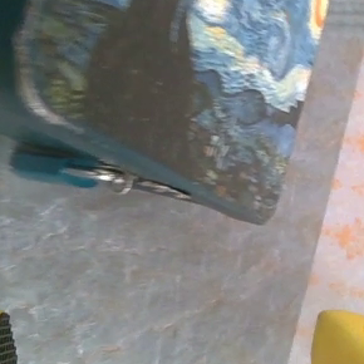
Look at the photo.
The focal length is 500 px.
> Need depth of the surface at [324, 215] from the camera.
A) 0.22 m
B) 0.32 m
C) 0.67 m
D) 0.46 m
C
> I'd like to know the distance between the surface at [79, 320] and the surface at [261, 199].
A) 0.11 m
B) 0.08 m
A
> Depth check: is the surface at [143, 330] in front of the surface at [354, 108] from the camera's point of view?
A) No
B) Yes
B
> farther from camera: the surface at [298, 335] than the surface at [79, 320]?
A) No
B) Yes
B
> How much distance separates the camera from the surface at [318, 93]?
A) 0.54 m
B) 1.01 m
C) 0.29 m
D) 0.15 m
A
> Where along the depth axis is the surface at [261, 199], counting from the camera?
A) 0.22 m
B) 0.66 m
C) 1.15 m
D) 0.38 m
A
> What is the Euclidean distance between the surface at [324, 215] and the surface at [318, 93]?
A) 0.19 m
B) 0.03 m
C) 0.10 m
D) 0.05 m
A
